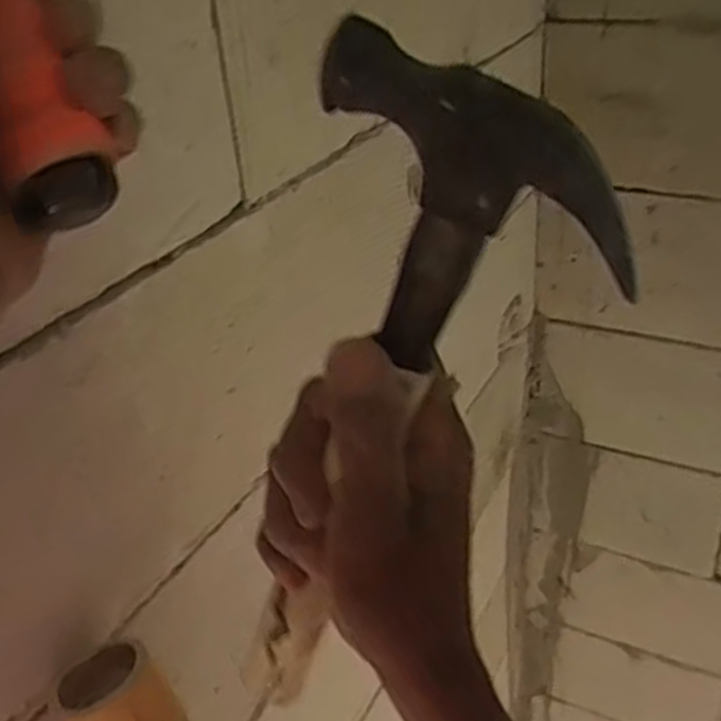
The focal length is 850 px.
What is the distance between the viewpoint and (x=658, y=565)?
138.8 centimetres

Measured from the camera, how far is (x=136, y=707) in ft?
1.451

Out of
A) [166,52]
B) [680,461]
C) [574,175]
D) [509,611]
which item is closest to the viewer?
[574,175]

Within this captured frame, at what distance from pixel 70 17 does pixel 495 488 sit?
111.2 centimetres

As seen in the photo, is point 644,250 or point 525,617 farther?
point 525,617

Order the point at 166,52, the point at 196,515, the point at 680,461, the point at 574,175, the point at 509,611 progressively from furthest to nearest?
the point at 509,611, the point at 680,461, the point at 196,515, the point at 166,52, the point at 574,175

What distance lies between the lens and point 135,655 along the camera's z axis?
465 millimetres

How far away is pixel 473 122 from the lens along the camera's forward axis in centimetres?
23.6

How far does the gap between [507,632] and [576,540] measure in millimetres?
219

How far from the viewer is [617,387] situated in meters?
1.300

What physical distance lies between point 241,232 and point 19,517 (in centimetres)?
23.3

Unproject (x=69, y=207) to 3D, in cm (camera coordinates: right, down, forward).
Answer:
(-8.4, -4.4, 24.5)

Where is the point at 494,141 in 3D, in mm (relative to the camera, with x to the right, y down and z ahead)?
(37, -60, 236)

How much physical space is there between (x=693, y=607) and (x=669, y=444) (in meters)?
0.299

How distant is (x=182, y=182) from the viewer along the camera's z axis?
0.501 metres

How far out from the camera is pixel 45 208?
0.793ft

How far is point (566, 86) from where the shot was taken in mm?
1243

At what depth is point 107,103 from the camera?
0.256 meters

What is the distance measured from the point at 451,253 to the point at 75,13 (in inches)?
5.46

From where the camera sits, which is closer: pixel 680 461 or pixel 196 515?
pixel 196 515

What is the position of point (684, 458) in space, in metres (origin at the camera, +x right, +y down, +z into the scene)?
(0.501, 0.152, 1.312)

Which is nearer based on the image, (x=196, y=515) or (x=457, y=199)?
(x=457, y=199)
